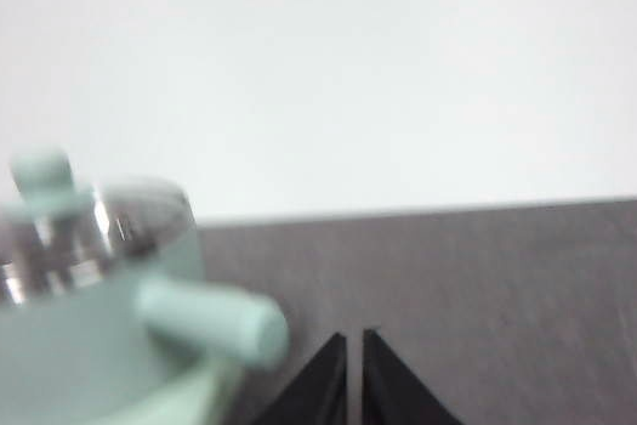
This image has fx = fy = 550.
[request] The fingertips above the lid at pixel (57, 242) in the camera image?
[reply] No.
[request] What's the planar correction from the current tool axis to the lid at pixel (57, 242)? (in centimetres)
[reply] The gripper should go 18.7cm left and 6.7cm down.
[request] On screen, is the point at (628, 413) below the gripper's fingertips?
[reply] Yes.
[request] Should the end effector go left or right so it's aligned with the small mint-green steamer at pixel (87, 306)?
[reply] Left, judging by the image.
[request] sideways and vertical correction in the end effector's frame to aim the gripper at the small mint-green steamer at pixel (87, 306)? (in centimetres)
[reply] Move the gripper 13.7cm left and 7.2cm down.
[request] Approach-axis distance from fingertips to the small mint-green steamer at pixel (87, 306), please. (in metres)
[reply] About 0.144m along the axis.
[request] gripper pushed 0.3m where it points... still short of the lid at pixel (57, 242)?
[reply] no
